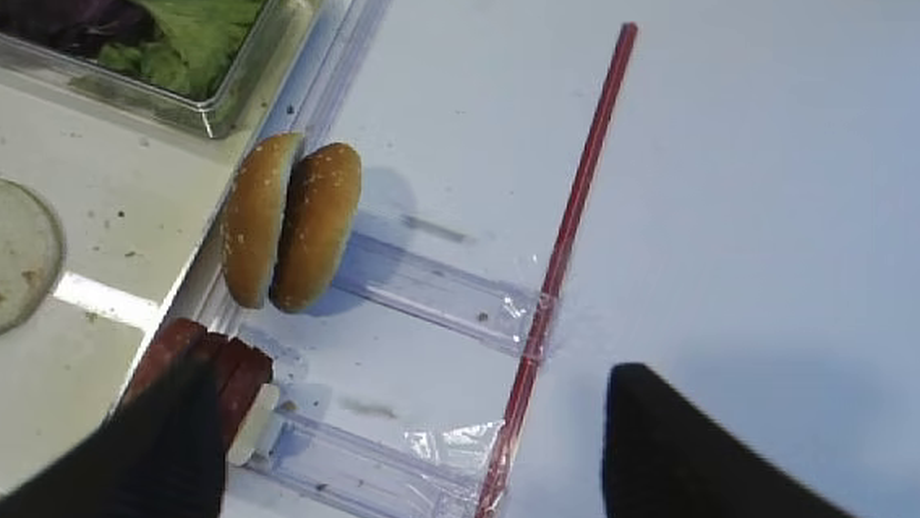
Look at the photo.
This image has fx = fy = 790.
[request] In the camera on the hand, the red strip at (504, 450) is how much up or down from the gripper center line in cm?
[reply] 20.3 centimetres down
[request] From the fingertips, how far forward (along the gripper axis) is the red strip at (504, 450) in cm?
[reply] 24.4 centimetres
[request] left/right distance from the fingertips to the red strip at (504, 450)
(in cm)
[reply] 5.0 centimetres right
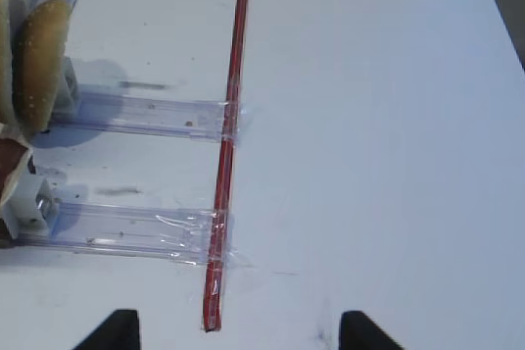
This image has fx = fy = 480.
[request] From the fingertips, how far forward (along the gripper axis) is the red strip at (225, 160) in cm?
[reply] 25.9 centimetres
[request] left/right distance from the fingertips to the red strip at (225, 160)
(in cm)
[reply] 1.0 centimetres left
